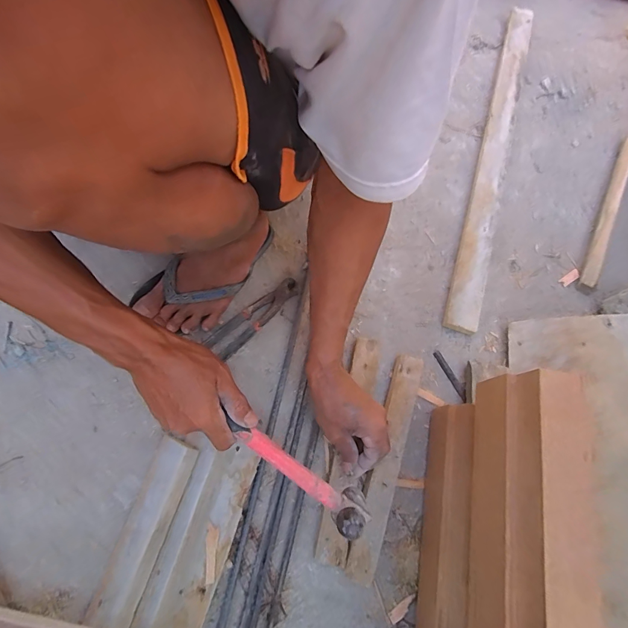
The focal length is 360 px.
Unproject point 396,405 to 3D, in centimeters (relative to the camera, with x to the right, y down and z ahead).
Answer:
(11.8, 13.1, 51.4)

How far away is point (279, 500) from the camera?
1.576 feet

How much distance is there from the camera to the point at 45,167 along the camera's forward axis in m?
0.149

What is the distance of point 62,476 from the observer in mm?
494

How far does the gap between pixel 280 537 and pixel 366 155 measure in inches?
18.24

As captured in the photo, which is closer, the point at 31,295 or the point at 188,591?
the point at 31,295

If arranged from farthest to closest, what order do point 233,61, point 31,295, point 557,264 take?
1. point 557,264
2. point 31,295
3. point 233,61

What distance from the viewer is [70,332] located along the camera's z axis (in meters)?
0.333

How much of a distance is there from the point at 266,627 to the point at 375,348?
37.7 cm

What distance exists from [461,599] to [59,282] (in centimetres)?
48.6

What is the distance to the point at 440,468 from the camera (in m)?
0.459

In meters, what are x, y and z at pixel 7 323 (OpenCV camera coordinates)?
(-0.466, 0.014, 0.547)

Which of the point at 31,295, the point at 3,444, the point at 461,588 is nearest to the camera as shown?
the point at 31,295

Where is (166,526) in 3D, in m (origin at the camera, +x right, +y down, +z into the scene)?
(-0.179, 0.257, 0.436)

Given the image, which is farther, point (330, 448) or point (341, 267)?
point (330, 448)

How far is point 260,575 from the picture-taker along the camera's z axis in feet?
1.482

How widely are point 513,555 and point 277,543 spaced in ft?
0.955

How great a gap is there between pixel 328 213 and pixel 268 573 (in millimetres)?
445

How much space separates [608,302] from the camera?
22.37 inches

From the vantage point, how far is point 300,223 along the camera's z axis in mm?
625

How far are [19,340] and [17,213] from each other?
19.66 inches

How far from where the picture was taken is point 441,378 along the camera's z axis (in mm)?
547

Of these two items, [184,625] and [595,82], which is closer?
[184,625]
